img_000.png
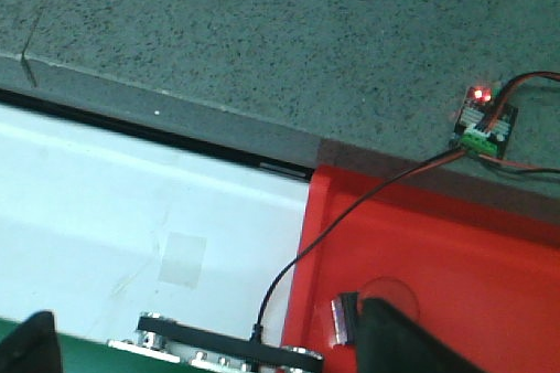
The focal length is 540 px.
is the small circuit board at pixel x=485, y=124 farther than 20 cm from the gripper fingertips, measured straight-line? yes
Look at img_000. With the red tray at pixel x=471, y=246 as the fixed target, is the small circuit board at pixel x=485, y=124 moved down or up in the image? down
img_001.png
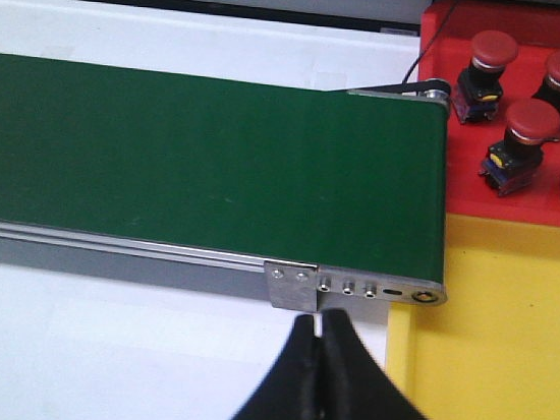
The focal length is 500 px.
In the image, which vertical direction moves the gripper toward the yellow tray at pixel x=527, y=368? down
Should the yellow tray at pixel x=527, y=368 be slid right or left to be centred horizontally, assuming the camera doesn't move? left
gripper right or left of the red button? left
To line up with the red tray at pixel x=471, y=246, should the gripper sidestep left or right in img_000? right
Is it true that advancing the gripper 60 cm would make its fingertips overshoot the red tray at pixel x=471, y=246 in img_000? yes
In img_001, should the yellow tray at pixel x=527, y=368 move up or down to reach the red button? up
